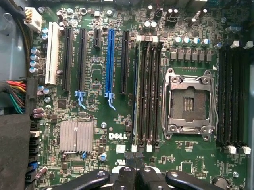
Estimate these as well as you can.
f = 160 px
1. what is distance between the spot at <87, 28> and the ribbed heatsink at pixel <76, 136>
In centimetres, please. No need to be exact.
16 centimetres.
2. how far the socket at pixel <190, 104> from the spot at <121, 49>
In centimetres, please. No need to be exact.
13 centimetres.
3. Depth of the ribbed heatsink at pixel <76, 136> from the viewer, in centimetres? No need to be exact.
22 centimetres.
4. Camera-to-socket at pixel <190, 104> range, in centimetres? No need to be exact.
23 centimetres.
